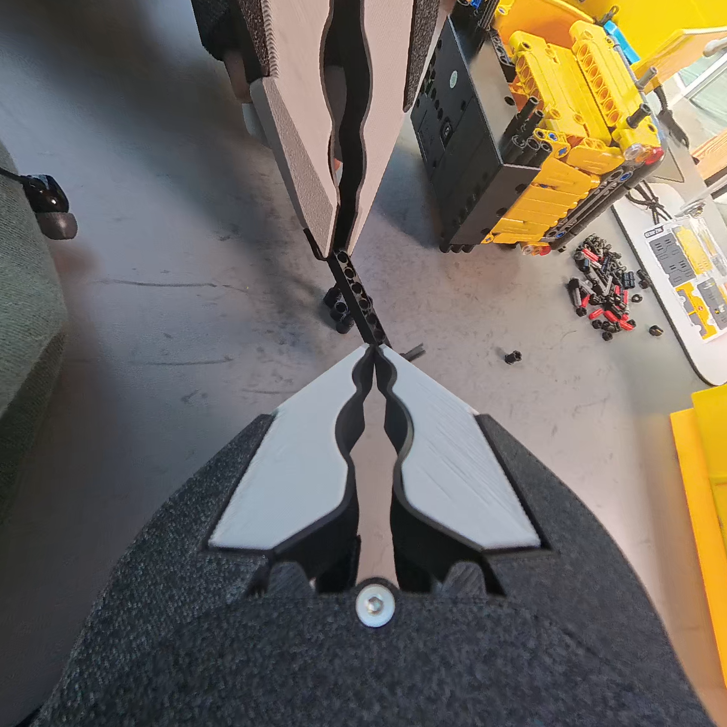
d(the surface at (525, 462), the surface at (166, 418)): 5.3 inches
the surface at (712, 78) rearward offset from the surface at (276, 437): 105.1 inches
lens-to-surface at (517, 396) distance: 8.6 inches
